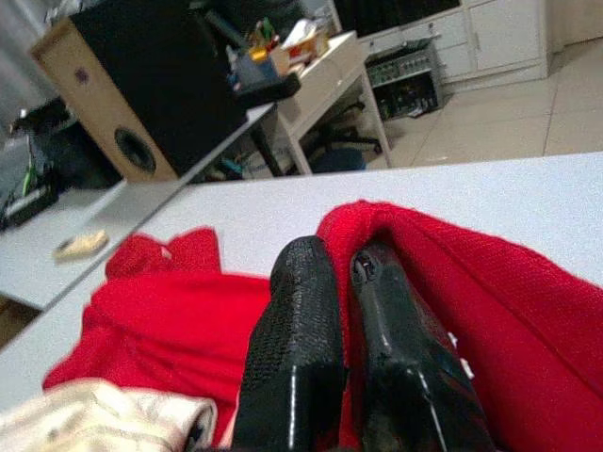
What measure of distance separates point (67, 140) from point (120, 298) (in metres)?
0.711

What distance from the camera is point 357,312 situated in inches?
2.68

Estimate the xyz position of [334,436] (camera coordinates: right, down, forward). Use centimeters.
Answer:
(0.5, 3.4, 6.1)

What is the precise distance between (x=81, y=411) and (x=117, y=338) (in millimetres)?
117

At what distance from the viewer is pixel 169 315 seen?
379 millimetres

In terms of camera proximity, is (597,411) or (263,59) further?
(263,59)

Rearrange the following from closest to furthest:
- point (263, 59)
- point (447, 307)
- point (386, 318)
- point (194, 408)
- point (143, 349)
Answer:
1. point (386, 318)
2. point (447, 307)
3. point (194, 408)
4. point (143, 349)
5. point (263, 59)

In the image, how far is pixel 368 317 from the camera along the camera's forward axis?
0.063m

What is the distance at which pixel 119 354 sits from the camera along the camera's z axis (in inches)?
15.32

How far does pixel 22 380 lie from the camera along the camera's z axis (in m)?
0.462

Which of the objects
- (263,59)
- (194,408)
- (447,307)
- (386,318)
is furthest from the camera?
(263,59)

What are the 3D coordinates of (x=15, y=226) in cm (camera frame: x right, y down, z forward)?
(-83.6, -0.4, 110.2)

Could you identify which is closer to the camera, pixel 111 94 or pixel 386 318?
pixel 386 318

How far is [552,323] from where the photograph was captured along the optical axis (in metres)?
0.074

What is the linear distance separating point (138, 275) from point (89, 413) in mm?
196

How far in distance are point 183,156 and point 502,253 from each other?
828 millimetres

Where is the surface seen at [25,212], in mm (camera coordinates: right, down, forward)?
(-804, -45, 1100)

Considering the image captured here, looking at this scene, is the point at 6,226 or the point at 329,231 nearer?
the point at 329,231

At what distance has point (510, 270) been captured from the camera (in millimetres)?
79

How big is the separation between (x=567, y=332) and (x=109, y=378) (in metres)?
0.414

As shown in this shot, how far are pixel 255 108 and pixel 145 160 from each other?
0.341 m

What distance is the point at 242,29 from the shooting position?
3.507 feet

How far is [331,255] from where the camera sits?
8.1 centimetres
